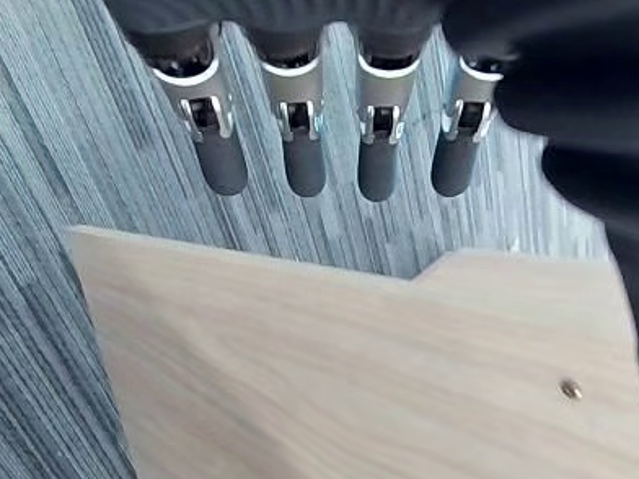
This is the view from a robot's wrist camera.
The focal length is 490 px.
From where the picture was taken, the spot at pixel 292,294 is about 11.2 in away.
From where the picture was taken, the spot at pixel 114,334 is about 22.3 in away.
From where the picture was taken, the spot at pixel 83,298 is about 26.3 in away.
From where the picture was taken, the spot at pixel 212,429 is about 16.9 in away.
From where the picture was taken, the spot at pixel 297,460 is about 13.1 in away.
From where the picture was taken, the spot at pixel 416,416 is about 9.2 in away.
